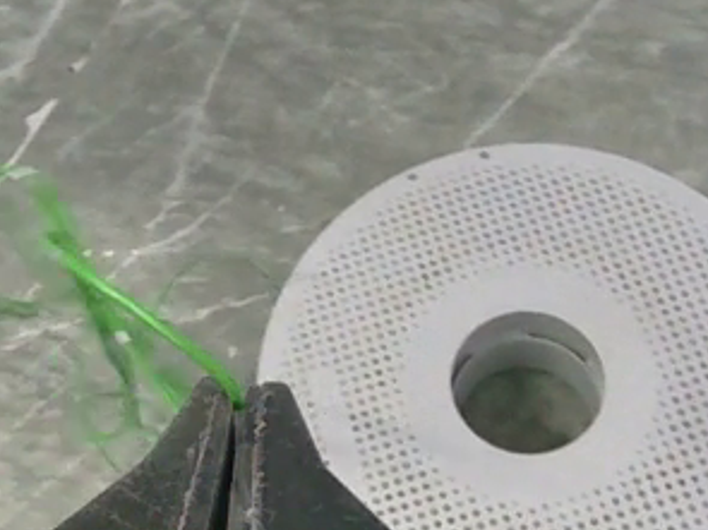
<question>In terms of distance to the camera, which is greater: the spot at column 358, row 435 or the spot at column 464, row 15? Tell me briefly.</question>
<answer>The spot at column 464, row 15 sits farther back.</answer>
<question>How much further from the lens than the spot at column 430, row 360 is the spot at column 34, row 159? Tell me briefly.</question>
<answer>Around 147 mm deeper.</answer>
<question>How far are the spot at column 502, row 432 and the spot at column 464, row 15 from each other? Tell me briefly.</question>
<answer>Just about 223 mm.</answer>
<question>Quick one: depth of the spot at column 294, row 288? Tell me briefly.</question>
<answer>Roughly 409 mm.</answer>
